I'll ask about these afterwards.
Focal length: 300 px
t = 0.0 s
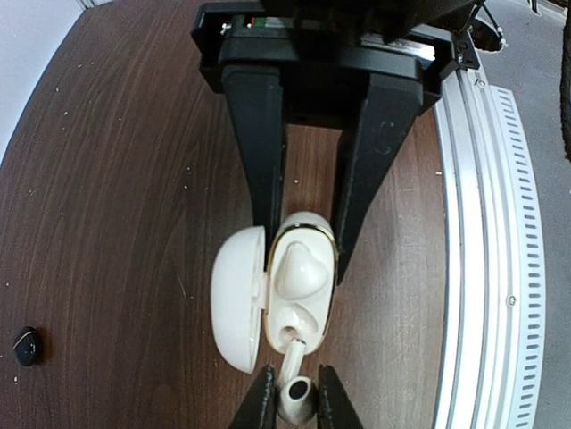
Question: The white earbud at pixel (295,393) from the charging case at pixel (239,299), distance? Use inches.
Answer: approximately 1.3 in

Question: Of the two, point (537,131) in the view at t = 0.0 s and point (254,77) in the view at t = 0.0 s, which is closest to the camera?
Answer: point (254,77) in the view at t = 0.0 s

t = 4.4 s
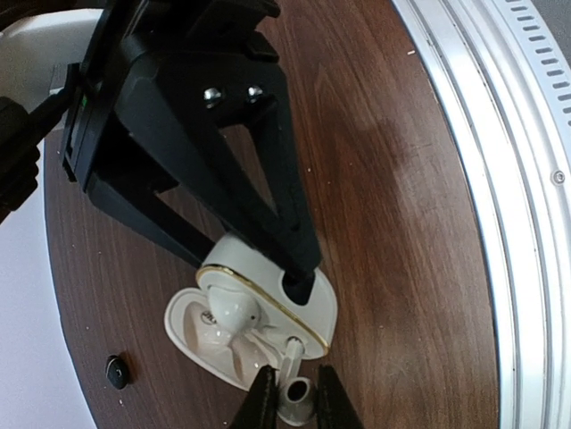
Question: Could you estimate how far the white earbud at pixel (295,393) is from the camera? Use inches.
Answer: approximately 3.3 in

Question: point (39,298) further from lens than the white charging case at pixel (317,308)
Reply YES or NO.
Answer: YES

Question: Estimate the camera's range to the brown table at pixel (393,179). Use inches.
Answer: approximately 8.7 in

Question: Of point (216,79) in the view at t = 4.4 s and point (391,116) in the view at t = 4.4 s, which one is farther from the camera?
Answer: point (391,116) in the view at t = 4.4 s

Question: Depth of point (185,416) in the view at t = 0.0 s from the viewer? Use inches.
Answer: approximately 9.6 in

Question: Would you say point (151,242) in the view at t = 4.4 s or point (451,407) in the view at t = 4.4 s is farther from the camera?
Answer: point (151,242) in the view at t = 4.4 s

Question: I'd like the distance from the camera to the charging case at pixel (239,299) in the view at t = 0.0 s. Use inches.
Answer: approximately 3.4 in

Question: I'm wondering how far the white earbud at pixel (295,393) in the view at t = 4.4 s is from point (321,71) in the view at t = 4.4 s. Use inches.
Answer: approximately 9.8 in

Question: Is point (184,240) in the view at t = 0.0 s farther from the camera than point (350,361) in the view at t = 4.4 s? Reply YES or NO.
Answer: YES

